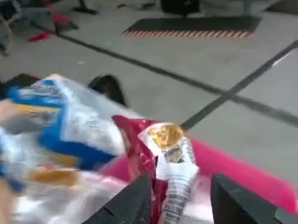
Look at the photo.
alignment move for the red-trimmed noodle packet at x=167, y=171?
8 mm to the left, 2 mm up
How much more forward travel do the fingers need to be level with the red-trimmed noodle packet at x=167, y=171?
12 mm
